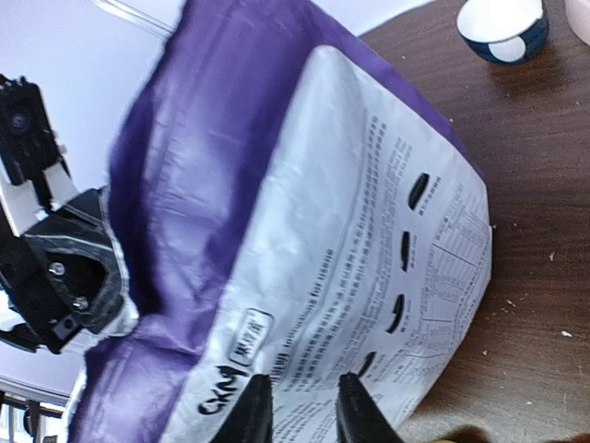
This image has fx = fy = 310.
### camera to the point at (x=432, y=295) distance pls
16.2 centimeters

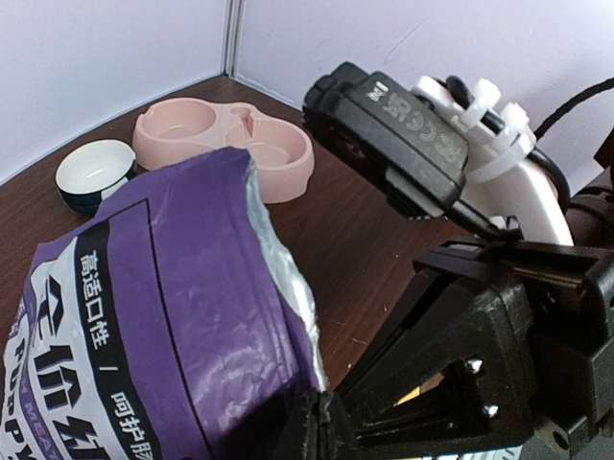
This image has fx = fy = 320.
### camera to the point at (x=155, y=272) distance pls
9.9 centimeters

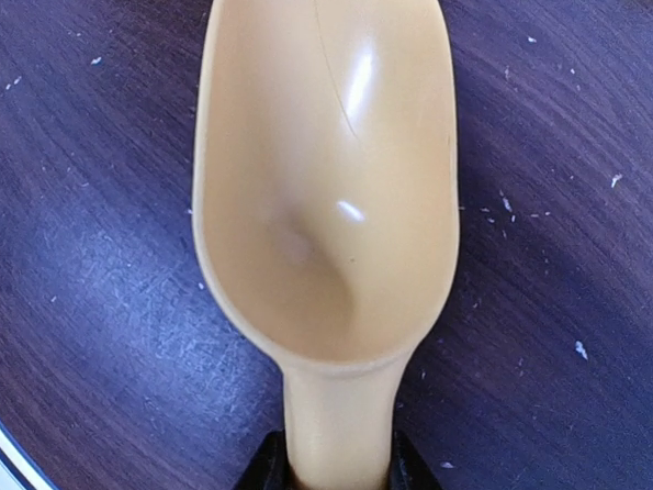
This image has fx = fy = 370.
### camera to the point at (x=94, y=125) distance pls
12.0 centimeters

